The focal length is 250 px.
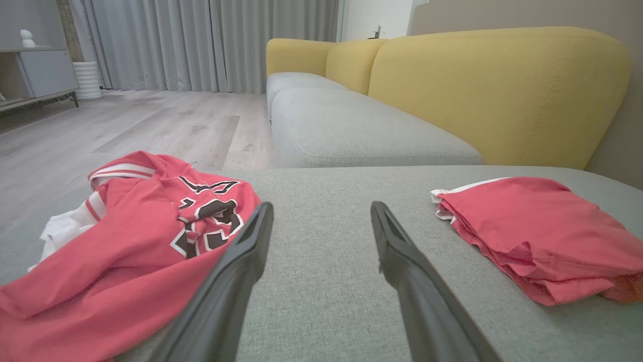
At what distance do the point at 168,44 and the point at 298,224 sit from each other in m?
3.701

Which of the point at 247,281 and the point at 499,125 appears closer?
the point at 247,281

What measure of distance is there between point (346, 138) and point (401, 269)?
587 millimetres

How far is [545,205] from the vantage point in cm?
24.5

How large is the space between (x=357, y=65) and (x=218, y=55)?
2.253 m

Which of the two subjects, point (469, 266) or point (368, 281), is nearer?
point (368, 281)

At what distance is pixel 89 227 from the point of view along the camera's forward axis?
213 mm

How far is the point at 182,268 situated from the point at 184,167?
15.1 cm

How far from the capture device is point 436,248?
0.239 metres

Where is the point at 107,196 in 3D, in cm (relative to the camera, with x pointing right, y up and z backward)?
(-20.5, -0.4, -22.6)

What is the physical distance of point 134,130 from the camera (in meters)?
1.663

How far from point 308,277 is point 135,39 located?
388.5 cm

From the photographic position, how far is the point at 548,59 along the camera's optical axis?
57.7 cm

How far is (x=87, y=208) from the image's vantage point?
0.228 meters

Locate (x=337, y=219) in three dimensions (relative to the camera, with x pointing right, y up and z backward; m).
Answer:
(0.017, -0.030, -0.272)

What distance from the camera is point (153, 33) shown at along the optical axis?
2798mm

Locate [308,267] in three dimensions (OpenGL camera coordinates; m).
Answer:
(-0.012, -0.065, -0.210)

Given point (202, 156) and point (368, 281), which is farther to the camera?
point (202, 156)

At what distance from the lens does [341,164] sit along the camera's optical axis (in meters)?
0.589

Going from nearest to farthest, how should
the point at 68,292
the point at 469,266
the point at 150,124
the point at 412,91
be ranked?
the point at 68,292, the point at 469,266, the point at 412,91, the point at 150,124

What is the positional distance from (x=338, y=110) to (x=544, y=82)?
56.5 cm

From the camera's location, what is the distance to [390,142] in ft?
2.137

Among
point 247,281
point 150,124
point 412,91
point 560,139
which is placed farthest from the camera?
point 150,124
